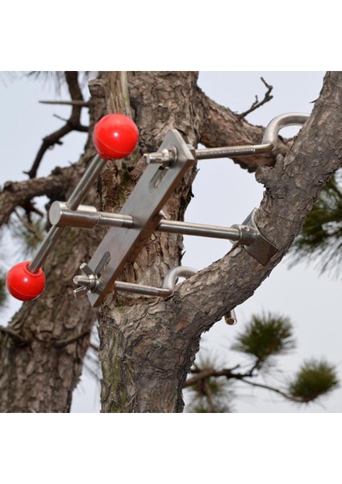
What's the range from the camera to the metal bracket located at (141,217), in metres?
0.736
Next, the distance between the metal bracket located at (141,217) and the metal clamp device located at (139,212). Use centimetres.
0.6
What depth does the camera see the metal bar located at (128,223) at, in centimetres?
73.9
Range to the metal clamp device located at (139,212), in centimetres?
74.1
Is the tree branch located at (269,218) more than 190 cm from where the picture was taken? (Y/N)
N
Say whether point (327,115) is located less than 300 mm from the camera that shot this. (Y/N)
N
